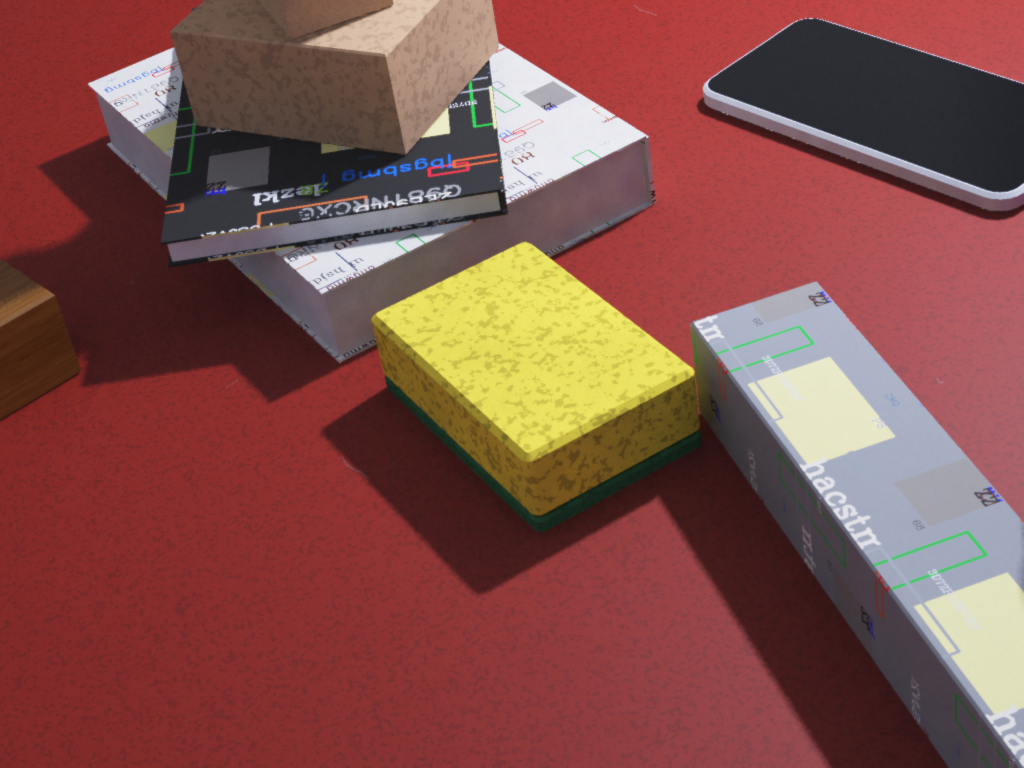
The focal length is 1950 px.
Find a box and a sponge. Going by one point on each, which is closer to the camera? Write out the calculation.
Box: pixel (333, 70), depth ≈ 69.8 cm
Sponge: pixel (538, 384), depth ≈ 60.9 cm
Comparison: 60.9 < 69.8
Closer: sponge
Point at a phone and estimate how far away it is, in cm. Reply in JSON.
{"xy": [884, 109], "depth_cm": 74.9}
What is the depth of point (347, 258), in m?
0.682
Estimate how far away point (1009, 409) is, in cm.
61.7
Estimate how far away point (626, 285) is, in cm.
69.8
